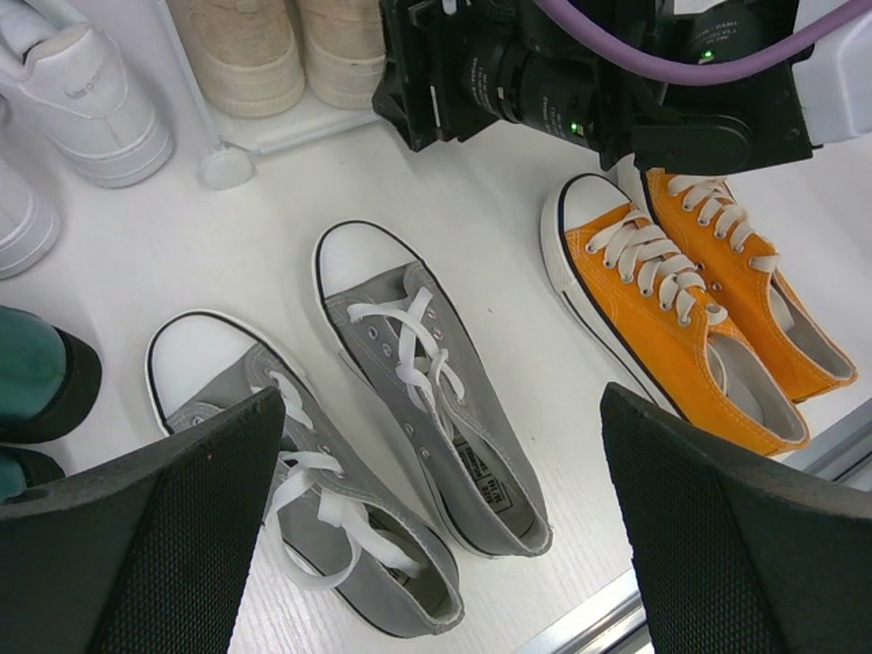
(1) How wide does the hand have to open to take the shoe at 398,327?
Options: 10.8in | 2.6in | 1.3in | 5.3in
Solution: 2.6in
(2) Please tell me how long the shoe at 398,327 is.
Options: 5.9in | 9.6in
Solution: 9.6in
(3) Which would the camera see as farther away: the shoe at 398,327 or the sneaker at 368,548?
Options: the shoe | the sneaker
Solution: the shoe
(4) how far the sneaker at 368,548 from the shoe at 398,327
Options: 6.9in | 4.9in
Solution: 4.9in
